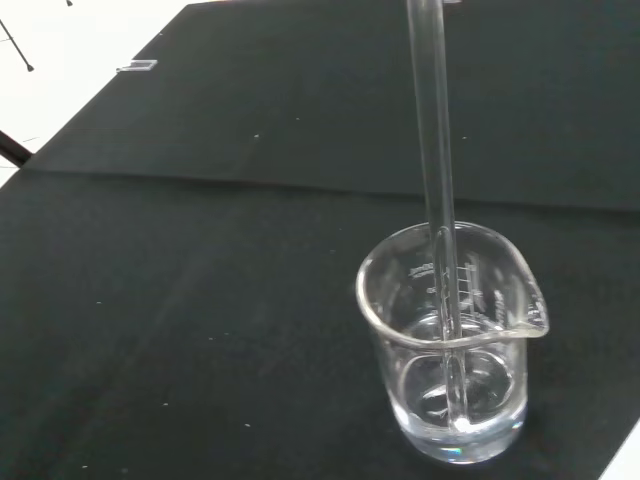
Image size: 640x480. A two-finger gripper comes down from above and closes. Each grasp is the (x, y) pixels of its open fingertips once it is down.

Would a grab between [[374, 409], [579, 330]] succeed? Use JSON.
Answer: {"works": true}

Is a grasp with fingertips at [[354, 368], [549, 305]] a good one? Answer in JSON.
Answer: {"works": true}

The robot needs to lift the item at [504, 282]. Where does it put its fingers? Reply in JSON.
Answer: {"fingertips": [[356, 367], [558, 351]]}

